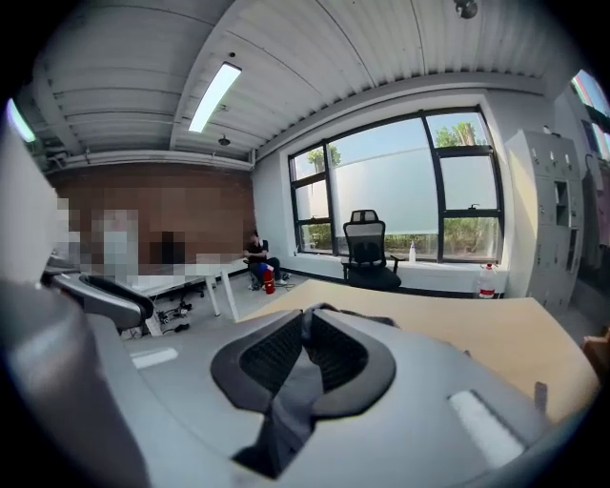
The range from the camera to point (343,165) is 2.22 m.
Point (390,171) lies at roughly 1.80 m from the camera.
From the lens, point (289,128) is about 2.22 m away.
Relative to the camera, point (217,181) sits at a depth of 2.64 m.
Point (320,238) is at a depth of 2.75 m.
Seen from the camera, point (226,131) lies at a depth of 1.95 m.
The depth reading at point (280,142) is 2.39 m.
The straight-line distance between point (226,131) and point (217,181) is 1.09 m.
